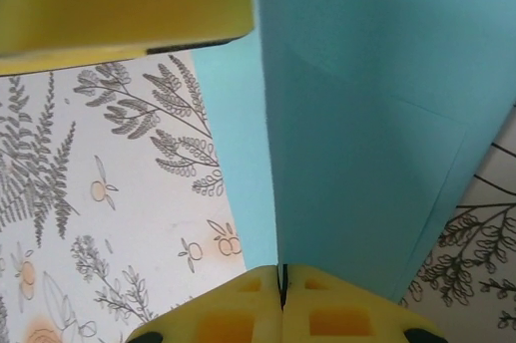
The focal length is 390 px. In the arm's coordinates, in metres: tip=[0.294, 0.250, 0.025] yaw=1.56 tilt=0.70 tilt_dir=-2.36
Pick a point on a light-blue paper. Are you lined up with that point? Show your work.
Light-blue paper: pixel (410, 13)
Going straight down, the gripper lands at: (308, 269)
Offset right in the picture ≈ 0.029 m
Offset up in the picture ≈ 0.062 m
Picture right, in the arm's axes = (cos(yaw), sin(yaw)) = (cos(1.56), sin(1.56)) = (0.011, 1.000)
Picture up, in the arm's axes = (-sin(yaw), cos(yaw)) = (-1.000, 0.011)
Move = offset right * picture right + offset up * picture up = 0.029 * (0.011, 1.000) + 0.062 * (-1.000, 0.011) = (-0.062, 0.030) m
Target = tip + move = (0.294, 0.250) + (-0.062, 0.030) = (0.232, 0.280) m
Length of the move = sqrt((-0.062)^2 + 0.030^2) = 0.069 m
Lined up (within 0.02 m)? 0.069 >= 0.02, so no
